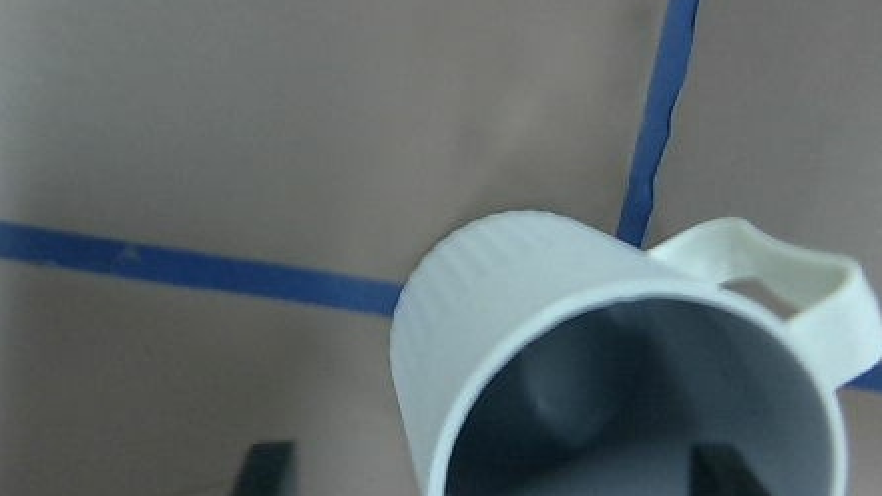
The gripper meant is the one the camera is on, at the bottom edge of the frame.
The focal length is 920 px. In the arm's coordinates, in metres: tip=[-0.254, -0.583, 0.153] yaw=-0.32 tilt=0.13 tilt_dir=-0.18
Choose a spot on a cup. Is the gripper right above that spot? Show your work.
Cup: at (564, 361)
Spot straight below the gripper: (443, 387)
Gap right in the picture ≈ 0.053 m
Gap up in the picture ≈ -0.023 m, ignoring height (the point only appears above the landing spot because of the viewpoint)
Picture right, in the arm's axes = (cos(yaw), sin(yaw)) = (cos(-0.32), sin(-0.32)) = (0.949, -0.315)
Picture up, in the arm's axes = (-sin(yaw), cos(yaw)) = (0.315, 0.949)
Move = gap right · picture right + gap up · picture up = 0.053 · (0.949, -0.315) + (-0.023) · (0.315, 0.949) = (0.043, -0.039) m
Target = tip + move = (-0.254, -0.583) + (0.043, -0.039) = (-0.211, -0.622) m
Distance to move = √(0.043² + (-0.039)²) = 0.058 m
Lined up (within 0.02 m)? 0.058 ≥ 0.02, so no
